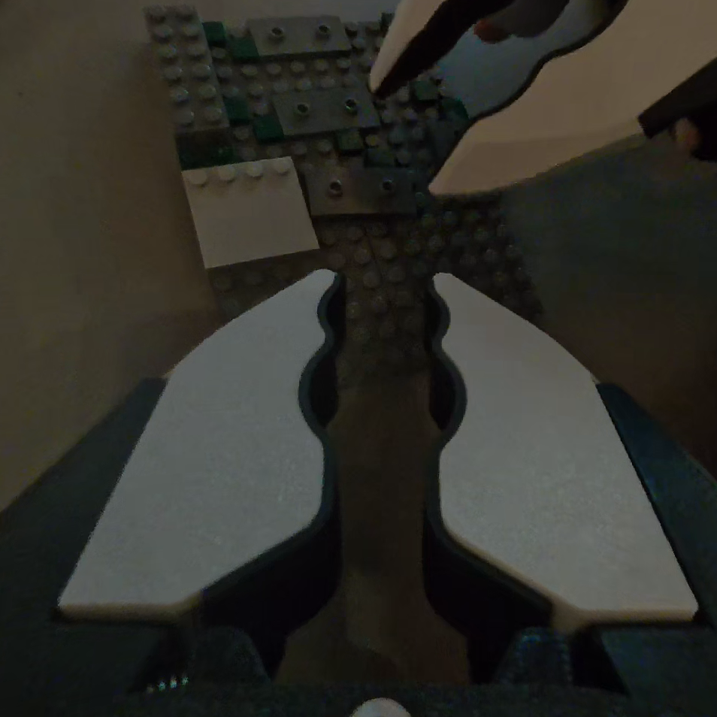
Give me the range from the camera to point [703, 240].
8.3 in
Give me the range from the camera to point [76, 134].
7.1 in
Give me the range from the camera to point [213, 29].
7.7 in
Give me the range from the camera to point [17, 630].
2.5 in
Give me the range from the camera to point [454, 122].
7.9 in
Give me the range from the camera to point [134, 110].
7.3 in
